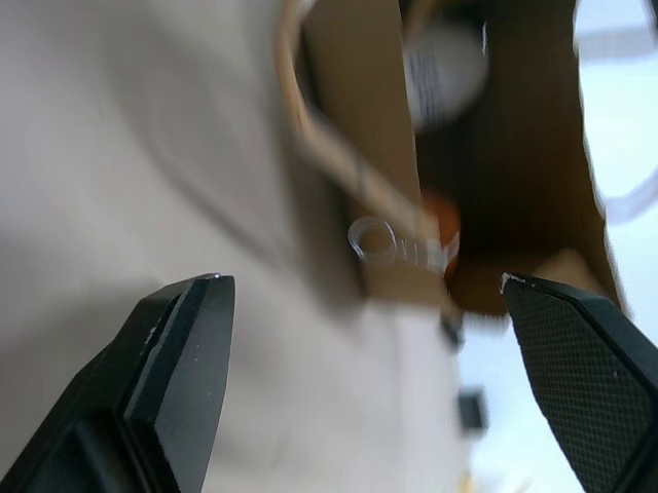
What's the depth of the surface at (584, 394) in this frame? (Unit: cm) Roughly is fine. Answer in a sentence. The depth of the surface at (584, 394) is 7cm.
What is the distance between the camera and the surface at (610, 455)? (Unit: cm) Roughly is fine. Answer in a sentence. The surface at (610, 455) appears at a camera distance of 7cm.
What's the z-distance of the surface at (159, 370) from the camera? (Unit: cm) Roughly is fine. Answer in a sentence. Along the camera's viewing axis, the surface at (159, 370) is 6cm out.
Not the pixel distance, the real one: how far is the surface at (220, 404) from the surface at (584, 394)? (Unit: cm) Roughly is fine. Answer in a sentence. Between the surface at (220, 404) and the surface at (584, 394), the distance is 7cm.
